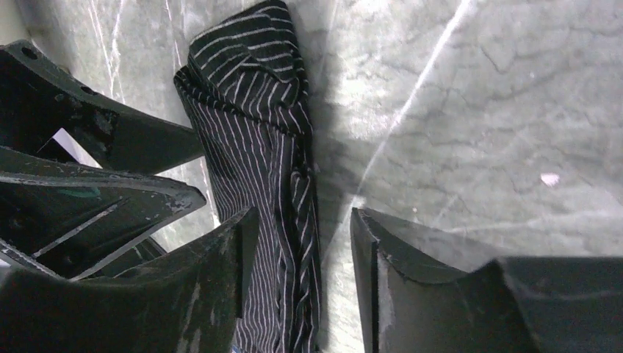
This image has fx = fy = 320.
From the tips of the fingers, how far forward along the approach axis is the striped cloth @ column 241, row 81, in mm? Answer in a sentence. -> The fingertips would draw even with the striped cloth @ column 241, row 81 after a forward move of 44 mm.
What lateral correction lines the TCP up with the striped cloth @ column 241, row 81, in mm? Answer in a sentence. -> Measured sideways from the fingers, the position of the striped cloth @ column 241, row 81 is 29 mm to the left.
